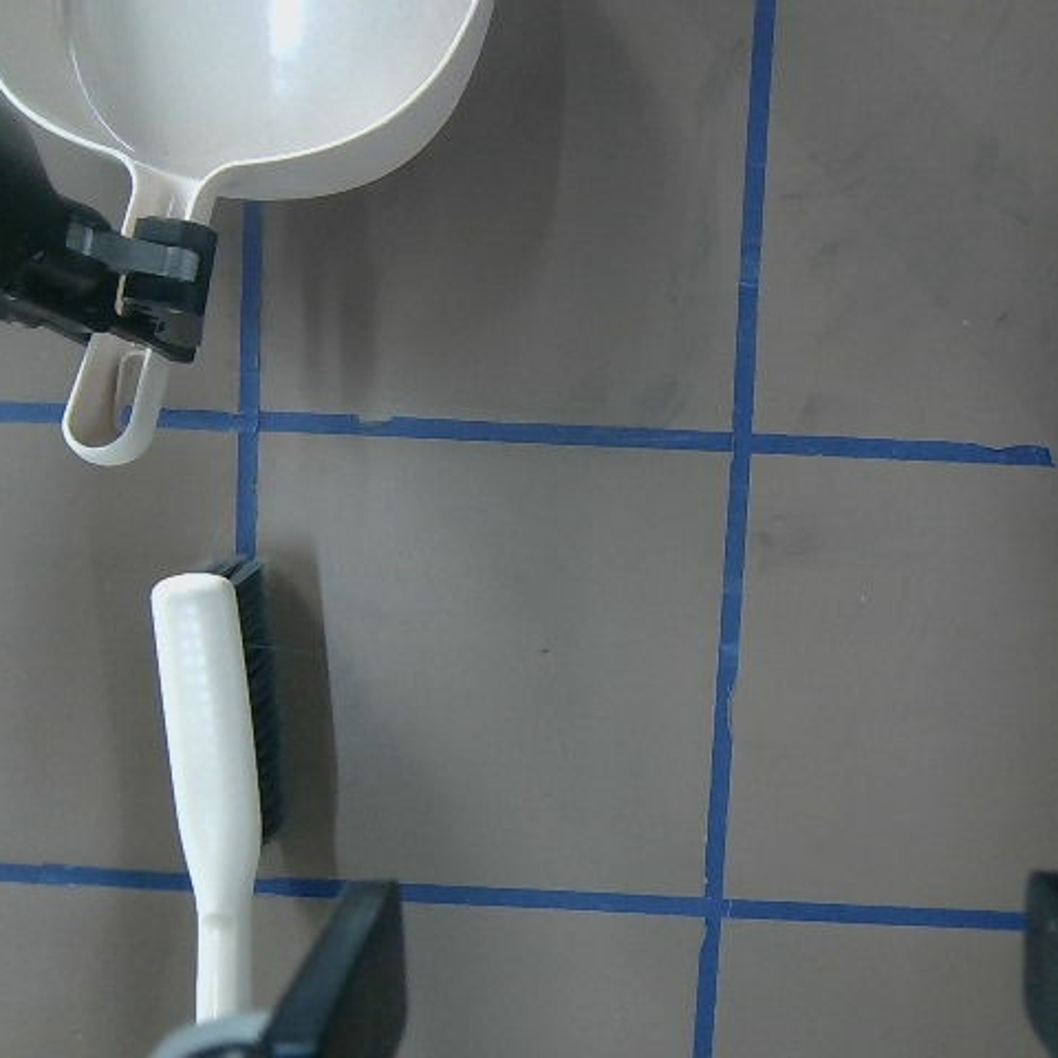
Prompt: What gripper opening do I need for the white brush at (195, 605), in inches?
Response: 1.4 inches

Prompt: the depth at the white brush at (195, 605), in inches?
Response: 17.9 inches

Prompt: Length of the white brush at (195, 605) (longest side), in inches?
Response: 8.0 inches

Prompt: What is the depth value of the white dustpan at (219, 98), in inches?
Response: 19.0 inches

